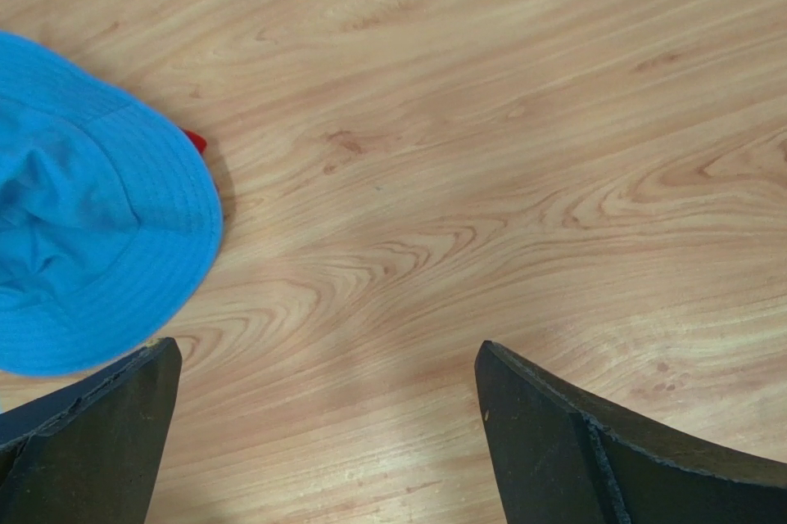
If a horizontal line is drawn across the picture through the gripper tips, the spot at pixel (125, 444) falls below it.
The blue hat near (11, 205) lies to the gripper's left.
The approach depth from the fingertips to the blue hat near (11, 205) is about 5.5 in.
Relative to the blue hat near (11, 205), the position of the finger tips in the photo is lower.
